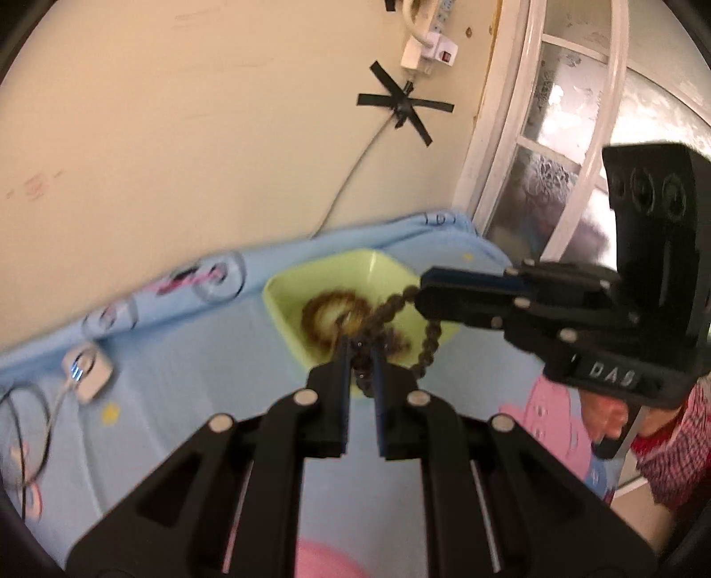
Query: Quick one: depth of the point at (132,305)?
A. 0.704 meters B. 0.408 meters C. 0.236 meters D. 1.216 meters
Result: C
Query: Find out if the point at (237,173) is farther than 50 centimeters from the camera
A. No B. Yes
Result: A
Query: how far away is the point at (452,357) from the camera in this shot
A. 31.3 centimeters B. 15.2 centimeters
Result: A
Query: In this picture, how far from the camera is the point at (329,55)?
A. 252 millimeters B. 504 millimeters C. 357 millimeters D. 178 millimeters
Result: A
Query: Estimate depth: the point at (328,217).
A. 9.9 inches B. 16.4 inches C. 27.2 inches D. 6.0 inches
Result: B
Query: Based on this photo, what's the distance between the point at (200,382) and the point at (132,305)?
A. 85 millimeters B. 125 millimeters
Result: B
